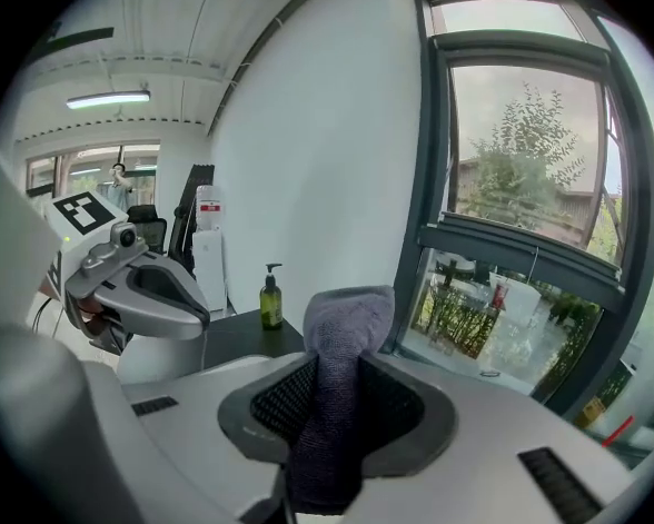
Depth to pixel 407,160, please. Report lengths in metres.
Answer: 0.429 m
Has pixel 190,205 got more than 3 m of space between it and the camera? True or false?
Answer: false
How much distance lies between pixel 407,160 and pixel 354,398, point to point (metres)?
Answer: 0.564 m
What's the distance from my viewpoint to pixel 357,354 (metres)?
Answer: 0.097 m
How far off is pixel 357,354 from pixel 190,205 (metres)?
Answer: 2.554 m
